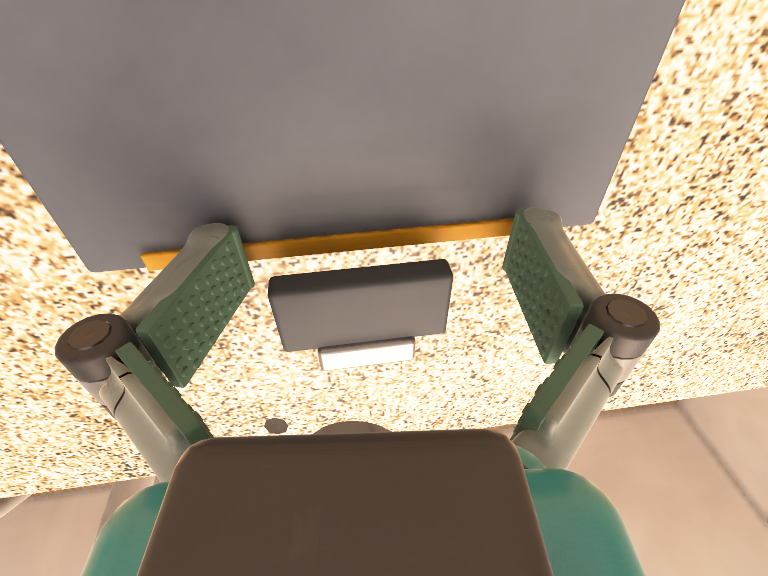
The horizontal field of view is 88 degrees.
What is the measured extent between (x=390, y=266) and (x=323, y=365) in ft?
0.15

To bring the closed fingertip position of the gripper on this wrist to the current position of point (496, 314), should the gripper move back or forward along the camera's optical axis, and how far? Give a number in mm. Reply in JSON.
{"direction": "forward", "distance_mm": 125}

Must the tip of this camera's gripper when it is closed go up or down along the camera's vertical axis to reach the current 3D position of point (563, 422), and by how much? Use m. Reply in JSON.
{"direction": "down", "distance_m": 0.042}

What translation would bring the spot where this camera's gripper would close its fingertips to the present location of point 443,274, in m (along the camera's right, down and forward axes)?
(0.025, 0.011, -0.007)

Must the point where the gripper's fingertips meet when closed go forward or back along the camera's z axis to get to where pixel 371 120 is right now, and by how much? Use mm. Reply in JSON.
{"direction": "back", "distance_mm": 24}

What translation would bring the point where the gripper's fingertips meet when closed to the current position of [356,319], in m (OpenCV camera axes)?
(-0.004, 0.026, 0.000)

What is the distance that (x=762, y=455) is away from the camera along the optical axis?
194.4 cm

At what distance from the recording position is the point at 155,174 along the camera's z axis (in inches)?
4.46

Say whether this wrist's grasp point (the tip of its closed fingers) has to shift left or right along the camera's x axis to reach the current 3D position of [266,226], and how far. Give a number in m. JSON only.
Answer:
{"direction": "left", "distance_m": 0.033}

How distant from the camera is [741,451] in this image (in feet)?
6.72

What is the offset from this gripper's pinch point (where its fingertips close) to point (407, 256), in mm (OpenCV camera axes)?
(18, -2, 81)

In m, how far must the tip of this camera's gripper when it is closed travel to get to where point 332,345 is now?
0.04

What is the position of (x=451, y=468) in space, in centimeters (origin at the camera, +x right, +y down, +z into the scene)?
(0.6, 1.5, 3.4)

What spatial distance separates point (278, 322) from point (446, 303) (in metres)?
0.06

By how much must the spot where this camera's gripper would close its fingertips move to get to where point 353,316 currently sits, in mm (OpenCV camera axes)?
(-5, 25, -1)

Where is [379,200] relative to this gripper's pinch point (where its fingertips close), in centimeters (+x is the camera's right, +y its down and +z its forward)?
(0.4, -1.3, -0.6)

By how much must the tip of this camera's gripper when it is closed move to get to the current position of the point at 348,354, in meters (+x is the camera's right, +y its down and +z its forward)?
(-0.007, 0.039, 0.008)

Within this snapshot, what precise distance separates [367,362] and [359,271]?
3.8 centimetres

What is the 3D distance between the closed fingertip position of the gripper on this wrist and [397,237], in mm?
10

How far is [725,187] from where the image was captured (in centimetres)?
21.5
